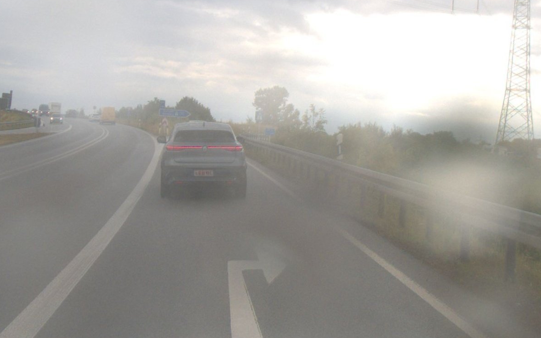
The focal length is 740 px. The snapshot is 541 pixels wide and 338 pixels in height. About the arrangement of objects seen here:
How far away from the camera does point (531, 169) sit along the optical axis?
48.4 feet

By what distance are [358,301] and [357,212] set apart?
20.9 ft

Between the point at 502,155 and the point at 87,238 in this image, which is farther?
the point at 502,155

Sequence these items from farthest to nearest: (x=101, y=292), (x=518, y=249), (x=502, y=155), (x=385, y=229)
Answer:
(x=502, y=155) > (x=385, y=229) > (x=518, y=249) > (x=101, y=292)

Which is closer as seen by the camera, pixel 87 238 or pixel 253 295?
pixel 253 295

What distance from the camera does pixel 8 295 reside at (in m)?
6.40

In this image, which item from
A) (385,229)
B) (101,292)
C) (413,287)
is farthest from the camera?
(385,229)

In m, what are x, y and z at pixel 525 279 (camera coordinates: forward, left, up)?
(7.93, -2.66, -1.09)

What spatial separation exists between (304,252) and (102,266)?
241cm

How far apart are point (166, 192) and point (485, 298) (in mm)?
8069

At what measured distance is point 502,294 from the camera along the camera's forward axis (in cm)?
672

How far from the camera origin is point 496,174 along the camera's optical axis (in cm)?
1494

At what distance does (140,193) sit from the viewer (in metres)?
15.6

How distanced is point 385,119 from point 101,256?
946cm

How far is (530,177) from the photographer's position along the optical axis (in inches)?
586

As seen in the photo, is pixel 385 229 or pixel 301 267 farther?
pixel 385 229

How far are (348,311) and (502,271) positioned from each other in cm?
285

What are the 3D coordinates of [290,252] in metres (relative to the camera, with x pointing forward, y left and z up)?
(8.78, -0.23, -0.94)

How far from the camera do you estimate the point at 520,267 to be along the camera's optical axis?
786 cm

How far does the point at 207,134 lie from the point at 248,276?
6.66m

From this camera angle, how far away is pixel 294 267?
26.1 feet

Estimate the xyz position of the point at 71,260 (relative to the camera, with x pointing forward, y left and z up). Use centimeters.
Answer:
(806, 218, -96)

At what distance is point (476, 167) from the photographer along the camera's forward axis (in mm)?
14734
